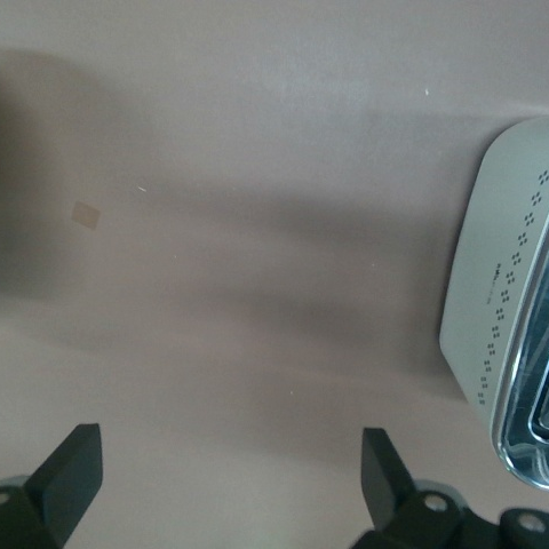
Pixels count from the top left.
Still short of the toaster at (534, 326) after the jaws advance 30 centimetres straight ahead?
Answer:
no
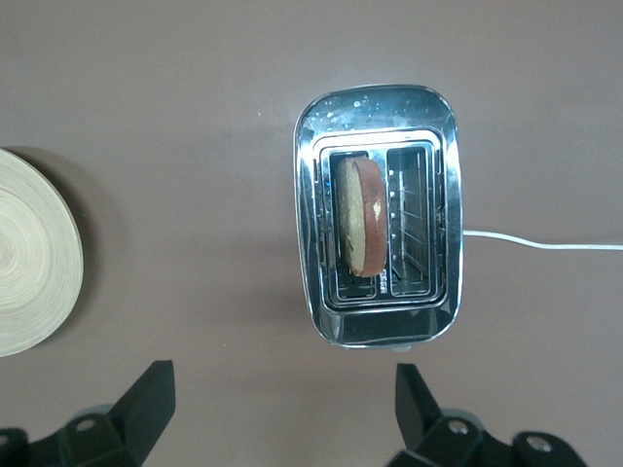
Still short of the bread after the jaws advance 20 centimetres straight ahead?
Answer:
no
